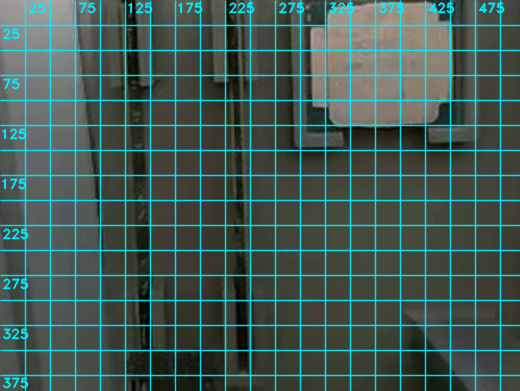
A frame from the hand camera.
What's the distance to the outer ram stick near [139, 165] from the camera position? The depth is 277 millimetres.
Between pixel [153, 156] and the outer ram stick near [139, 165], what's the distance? I'd say 8 millimetres.
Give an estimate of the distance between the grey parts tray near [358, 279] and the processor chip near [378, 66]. Somewhere around 82 millimetres.
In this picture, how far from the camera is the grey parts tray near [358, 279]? 300 millimetres, roughly.
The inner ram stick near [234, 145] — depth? Approximately 276 millimetres.
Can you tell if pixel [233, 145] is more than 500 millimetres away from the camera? Nope.
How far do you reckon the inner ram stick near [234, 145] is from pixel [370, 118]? Approximately 49 millimetres.
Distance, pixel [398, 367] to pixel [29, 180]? Estimated: 160 millimetres.
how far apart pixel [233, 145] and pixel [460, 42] The distance is about 87 millimetres.
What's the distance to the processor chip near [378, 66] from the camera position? It's about 271 millimetres away.
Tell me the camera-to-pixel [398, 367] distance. It's roughly 310 millimetres from the lens.
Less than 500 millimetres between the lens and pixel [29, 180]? Yep.
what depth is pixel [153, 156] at The camera is 284 millimetres from pixel [153, 156].
